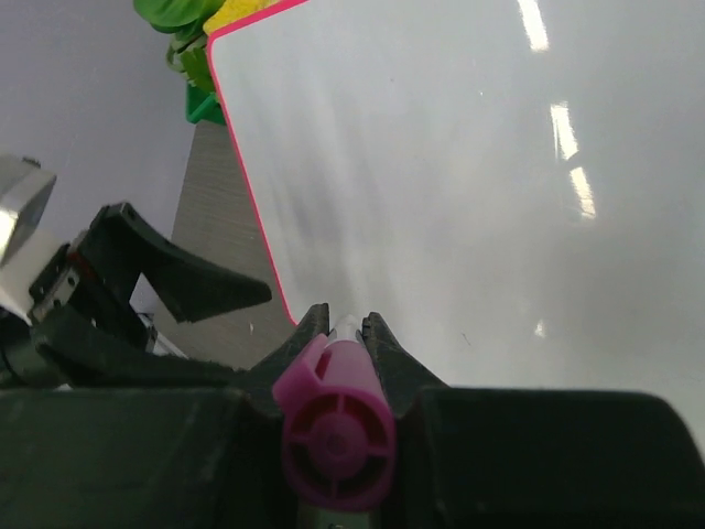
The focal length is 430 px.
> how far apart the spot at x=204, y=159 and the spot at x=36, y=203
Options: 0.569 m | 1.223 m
0.569 m
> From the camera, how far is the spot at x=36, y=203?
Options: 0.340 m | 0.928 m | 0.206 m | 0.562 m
0.206 m
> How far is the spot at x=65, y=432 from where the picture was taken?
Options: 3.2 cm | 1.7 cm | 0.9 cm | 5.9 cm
3.2 cm
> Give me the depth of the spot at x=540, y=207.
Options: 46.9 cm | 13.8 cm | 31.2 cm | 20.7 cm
20.7 cm
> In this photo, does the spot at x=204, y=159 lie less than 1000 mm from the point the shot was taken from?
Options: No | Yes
Yes
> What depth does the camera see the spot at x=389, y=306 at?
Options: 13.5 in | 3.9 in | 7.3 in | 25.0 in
13.5 in
